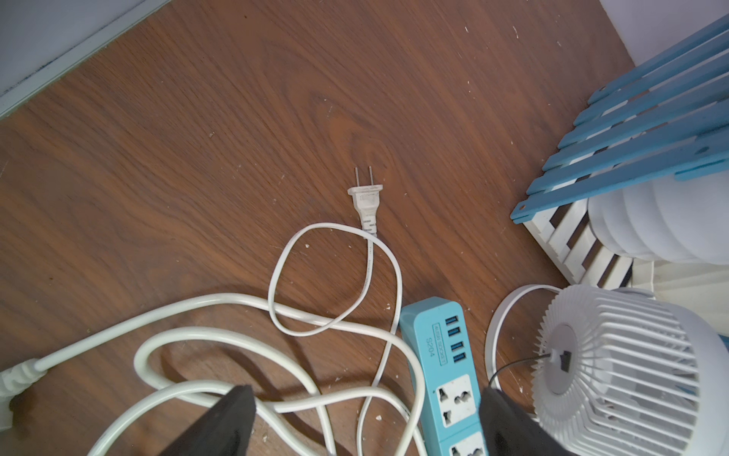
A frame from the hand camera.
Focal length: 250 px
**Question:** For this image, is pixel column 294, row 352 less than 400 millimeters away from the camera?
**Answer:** Yes.

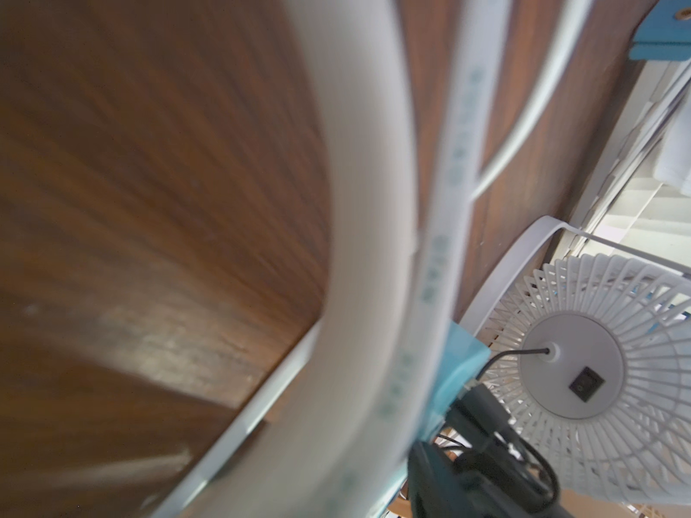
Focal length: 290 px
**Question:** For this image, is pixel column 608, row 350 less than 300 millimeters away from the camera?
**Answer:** Yes.

